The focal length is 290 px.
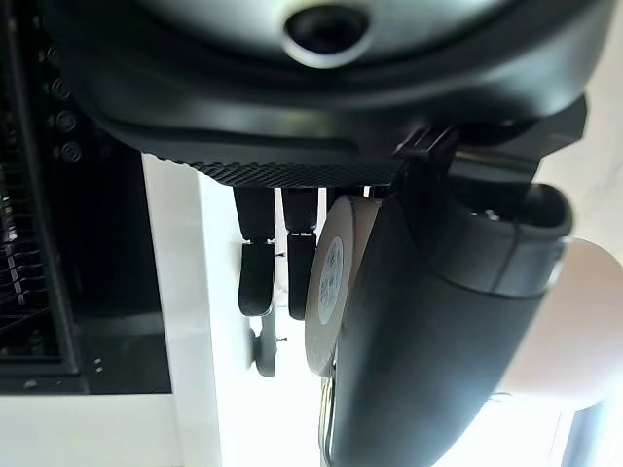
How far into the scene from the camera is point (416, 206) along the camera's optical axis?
0.055 meters

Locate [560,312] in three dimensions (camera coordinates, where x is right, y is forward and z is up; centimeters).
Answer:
(9.1, 11.5, -2.6)

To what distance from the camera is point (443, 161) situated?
0.171 feet

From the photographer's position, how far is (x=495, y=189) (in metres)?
0.050

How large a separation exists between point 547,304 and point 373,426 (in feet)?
0.301

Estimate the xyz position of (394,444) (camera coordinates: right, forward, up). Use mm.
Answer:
(16, 71, -47)

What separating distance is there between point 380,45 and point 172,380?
30.6cm

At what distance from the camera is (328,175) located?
8.7 centimetres

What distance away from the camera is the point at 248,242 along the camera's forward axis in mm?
163

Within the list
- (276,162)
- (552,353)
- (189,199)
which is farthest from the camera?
(189,199)

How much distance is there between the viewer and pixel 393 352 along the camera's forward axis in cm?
6.1

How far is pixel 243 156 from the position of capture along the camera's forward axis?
6.5 cm

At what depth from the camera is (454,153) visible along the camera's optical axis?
5.0 cm

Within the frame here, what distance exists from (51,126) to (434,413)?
0.343 m

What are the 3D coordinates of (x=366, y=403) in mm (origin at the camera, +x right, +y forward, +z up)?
(9, 70, -37)

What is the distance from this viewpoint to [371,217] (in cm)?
9.5

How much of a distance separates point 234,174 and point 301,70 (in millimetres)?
48

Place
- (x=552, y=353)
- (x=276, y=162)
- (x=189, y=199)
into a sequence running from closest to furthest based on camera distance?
(x=276, y=162), (x=552, y=353), (x=189, y=199)

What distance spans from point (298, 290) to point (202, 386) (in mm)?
186

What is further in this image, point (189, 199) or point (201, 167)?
point (189, 199)

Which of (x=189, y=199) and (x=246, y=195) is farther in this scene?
(x=189, y=199)

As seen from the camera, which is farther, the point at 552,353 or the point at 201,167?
the point at 552,353

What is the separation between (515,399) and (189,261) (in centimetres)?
23.7
